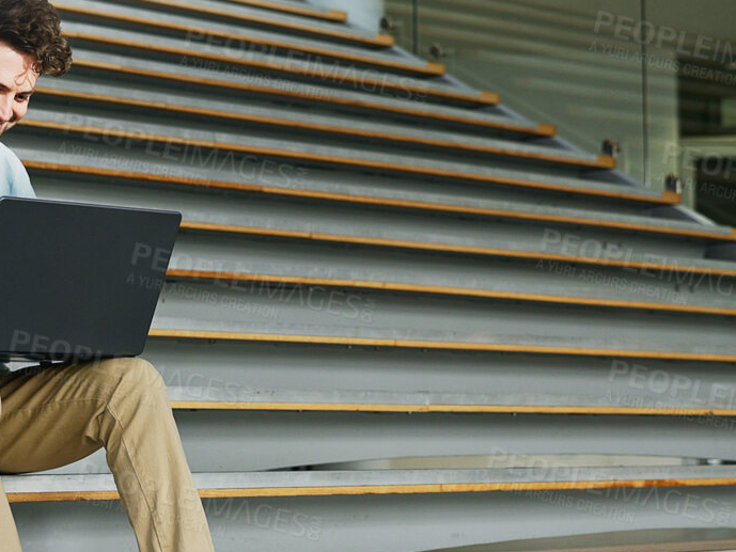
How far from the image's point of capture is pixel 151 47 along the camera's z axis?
195 inches

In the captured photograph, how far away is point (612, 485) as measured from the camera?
333cm

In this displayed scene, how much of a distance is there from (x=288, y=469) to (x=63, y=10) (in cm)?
235

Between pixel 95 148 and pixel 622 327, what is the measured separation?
145 centimetres

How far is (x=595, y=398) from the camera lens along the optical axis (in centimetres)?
387

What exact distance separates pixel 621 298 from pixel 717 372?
1.03 feet

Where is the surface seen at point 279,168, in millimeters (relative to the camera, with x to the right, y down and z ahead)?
(-244, -294, 4390)

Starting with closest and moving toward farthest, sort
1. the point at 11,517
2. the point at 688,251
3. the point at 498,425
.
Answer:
the point at 11,517 < the point at 498,425 < the point at 688,251

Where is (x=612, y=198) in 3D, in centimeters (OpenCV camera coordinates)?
(76, -24, 509)

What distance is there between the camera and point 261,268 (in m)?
3.63

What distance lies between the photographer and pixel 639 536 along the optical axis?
17.2 feet

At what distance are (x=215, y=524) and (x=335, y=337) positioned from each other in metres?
0.71

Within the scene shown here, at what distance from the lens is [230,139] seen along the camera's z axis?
14.2 ft

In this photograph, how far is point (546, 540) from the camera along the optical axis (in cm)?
411

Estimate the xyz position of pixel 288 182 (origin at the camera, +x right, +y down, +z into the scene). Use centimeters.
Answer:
(-21, -24, 418)

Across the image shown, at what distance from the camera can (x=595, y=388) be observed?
3.91 meters

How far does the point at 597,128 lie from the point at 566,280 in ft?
3.99

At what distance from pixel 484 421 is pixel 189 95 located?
1.76 m

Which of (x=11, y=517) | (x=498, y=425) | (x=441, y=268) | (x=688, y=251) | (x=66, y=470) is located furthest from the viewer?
(x=688, y=251)

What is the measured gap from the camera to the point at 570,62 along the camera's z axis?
5513mm

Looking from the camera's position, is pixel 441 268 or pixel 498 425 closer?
pixel 498 425

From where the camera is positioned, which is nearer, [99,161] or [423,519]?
[423,519]

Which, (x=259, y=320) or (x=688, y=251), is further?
(x=688, y=251)
